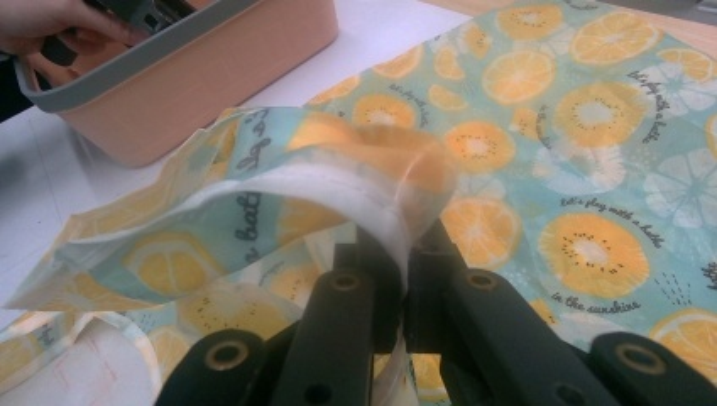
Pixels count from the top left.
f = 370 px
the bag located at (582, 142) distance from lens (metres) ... 0.219
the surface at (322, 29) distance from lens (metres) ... 0.349
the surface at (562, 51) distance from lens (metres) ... 0.254
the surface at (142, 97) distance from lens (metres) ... 0.280
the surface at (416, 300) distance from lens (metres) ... 0.078
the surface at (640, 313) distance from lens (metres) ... 0.164
